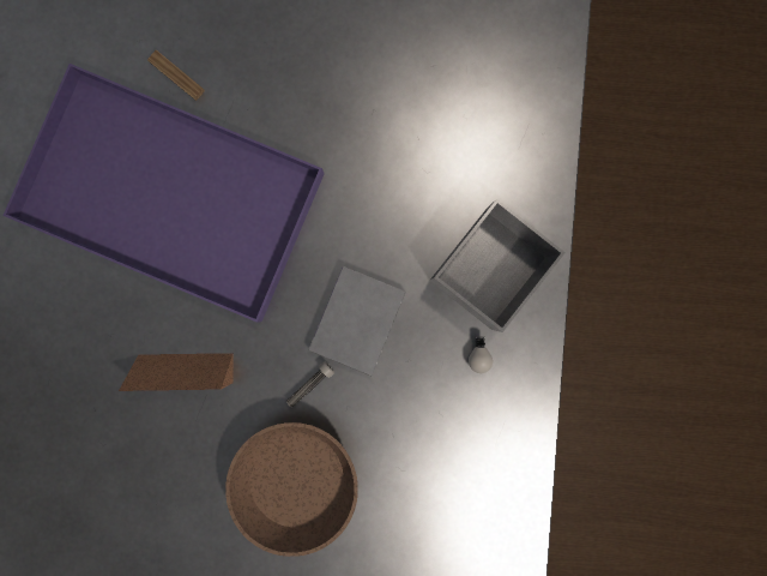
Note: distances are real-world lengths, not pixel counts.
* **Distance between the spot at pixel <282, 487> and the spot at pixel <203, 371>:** 16.1 cm
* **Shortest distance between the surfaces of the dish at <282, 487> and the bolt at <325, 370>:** 2.0 cm
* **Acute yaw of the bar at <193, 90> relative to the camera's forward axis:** 50°
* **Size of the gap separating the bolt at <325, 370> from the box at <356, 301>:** 0.5 cm
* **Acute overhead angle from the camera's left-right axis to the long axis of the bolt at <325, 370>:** 43°
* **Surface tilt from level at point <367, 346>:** 0°
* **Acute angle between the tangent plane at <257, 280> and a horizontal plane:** 0°
